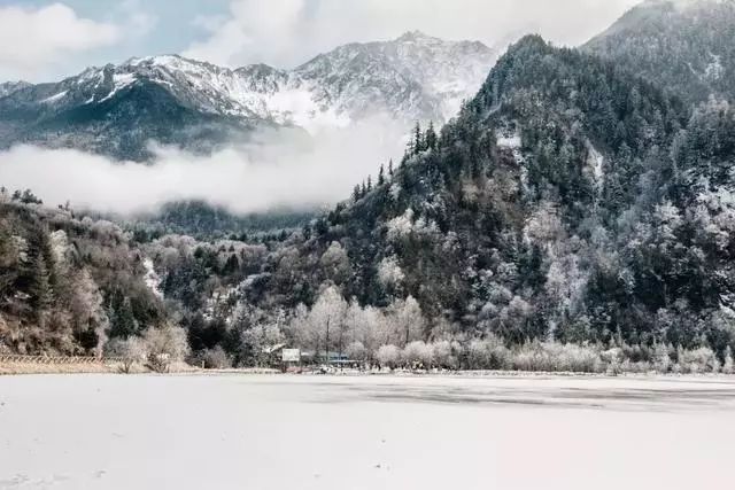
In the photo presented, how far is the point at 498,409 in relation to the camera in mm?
55719

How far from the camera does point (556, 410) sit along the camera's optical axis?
5612 cm

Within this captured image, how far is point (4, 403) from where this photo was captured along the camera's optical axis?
147 ft

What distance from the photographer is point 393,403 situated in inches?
2355

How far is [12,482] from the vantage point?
19.8m

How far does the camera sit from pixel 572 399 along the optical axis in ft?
240

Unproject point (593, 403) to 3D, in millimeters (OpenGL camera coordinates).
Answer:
(21271, -14938, -67688)

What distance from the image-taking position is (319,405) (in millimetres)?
55438

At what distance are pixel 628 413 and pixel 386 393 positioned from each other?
31.0 metres

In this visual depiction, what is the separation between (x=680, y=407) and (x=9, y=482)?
5723 centimetres

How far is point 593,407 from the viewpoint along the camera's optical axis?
198 feet

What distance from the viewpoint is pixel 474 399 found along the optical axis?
68.2 m

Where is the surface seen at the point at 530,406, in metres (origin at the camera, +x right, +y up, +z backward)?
(13.49, -13.44, -59.59)

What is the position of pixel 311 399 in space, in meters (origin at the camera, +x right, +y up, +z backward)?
(-4.87, -13.55, -62.75)
